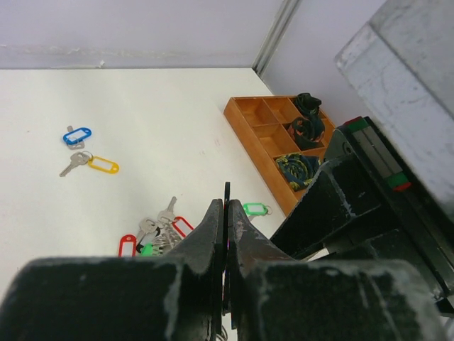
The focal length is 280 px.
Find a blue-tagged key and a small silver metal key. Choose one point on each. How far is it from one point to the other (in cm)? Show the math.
Blue-tagged key: at (78, 135), depth ≈ 46.2 cm
Small silver metal key: at (166, 216), depth ≈ 43.7 cm
Difference across the image ≈ 20.3 cm
Depth difference = 46.2 − 43.7 = 2.5 cm
Total distance = √(difference across the image² + depth difference²) = √(20.3² + 2.5²) = 20.5 cm
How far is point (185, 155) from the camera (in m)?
0.529
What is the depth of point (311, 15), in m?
0.701
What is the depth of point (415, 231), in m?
0.081
